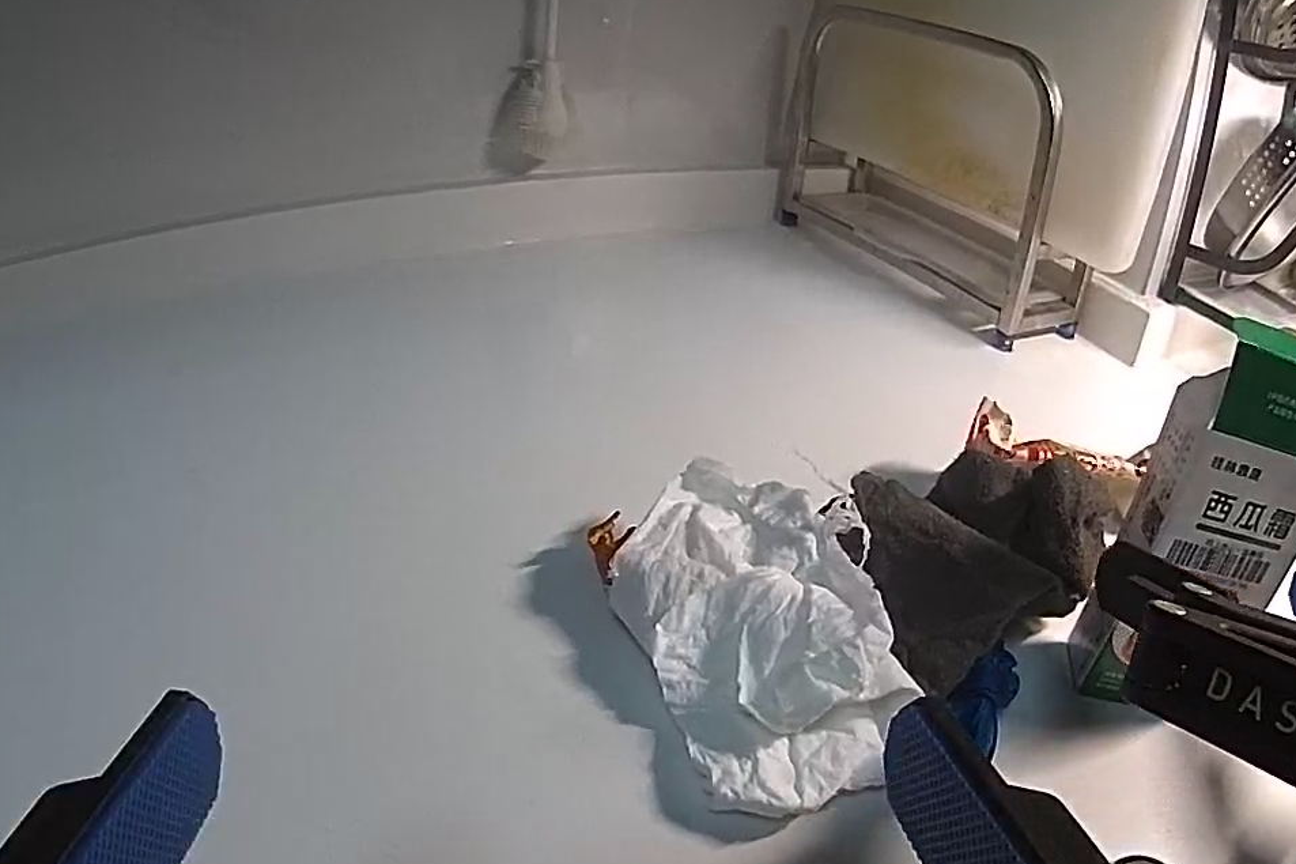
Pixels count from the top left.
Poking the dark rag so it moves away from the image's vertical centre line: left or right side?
Left.

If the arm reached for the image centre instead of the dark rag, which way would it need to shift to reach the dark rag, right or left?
Right.

